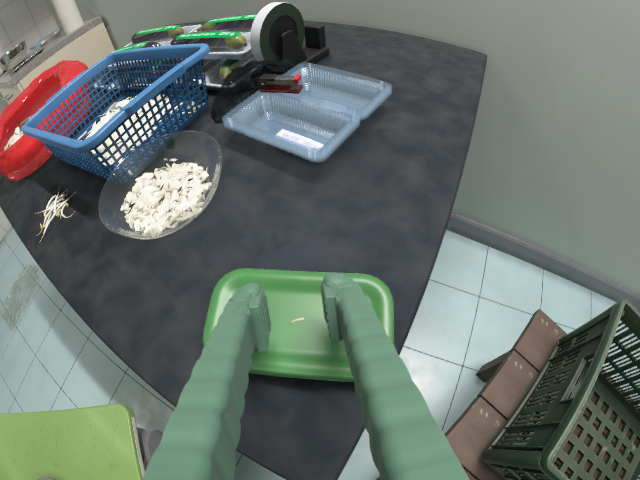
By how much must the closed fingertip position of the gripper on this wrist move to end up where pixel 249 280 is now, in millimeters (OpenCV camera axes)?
(-49, -11, 66)

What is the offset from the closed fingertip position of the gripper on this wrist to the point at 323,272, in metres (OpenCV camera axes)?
(0.021, -0.019, 0.066)

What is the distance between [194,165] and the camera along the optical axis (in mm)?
412

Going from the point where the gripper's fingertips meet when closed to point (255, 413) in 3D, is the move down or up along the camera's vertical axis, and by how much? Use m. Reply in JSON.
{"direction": "down", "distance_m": 0.104}

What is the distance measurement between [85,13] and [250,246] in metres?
1.90

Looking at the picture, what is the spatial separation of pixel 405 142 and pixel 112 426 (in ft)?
2.31

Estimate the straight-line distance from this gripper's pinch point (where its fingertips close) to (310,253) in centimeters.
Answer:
11.4

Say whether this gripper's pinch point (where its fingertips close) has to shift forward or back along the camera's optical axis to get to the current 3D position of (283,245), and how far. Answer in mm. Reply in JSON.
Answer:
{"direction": "forward", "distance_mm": 116}

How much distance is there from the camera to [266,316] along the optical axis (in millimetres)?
218

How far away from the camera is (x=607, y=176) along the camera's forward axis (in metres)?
0.66

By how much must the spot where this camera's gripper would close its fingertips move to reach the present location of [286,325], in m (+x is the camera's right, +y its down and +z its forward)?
(-0.011, 0.026, 0.042)

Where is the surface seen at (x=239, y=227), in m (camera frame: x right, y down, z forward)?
(-0.094, -0.015, 0.362)

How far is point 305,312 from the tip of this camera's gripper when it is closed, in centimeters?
5.0

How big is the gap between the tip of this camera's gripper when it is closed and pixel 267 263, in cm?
11.4

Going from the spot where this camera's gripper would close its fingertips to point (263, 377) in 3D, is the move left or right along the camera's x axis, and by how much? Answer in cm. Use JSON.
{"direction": "left", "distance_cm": 3.3}

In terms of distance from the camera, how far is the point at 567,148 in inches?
27.32

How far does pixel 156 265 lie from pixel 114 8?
1539mm

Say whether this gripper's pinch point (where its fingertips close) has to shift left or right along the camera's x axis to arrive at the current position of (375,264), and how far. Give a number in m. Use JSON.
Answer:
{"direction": "right", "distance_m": 0.075}

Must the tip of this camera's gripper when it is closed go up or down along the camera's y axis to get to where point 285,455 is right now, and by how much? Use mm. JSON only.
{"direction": "down", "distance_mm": 134}

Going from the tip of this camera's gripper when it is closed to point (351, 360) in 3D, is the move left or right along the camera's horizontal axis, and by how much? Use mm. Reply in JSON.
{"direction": "right", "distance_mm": 33}
